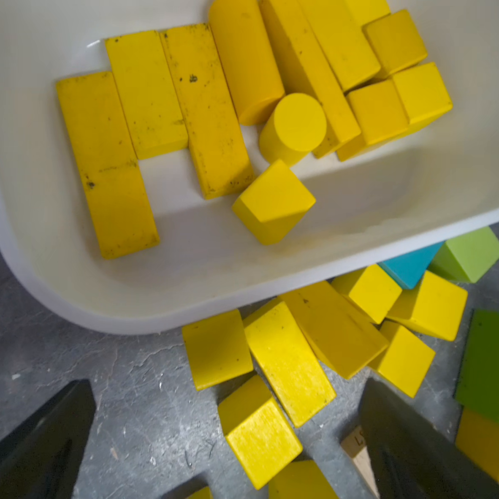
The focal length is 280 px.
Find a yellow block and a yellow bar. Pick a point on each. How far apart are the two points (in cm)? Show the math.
Yellow block: at (120, 211), depth ≈ 14.6 cm
Yellow bar: at (140, 69), depth ≈ 15.3 cm
Gap across the image ≈ 7.3 cm
Depth gap = 15.3 − 14.6 = 0.7 cm
Distance = √(gap across the image² + depth gap²) = √(7.3² + 0.7²) = 7.3 cm
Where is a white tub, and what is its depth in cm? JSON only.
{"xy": [446, 181], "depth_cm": 16.5}
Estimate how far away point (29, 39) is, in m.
0.13
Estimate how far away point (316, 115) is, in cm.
14.9
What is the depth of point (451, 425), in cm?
18.6
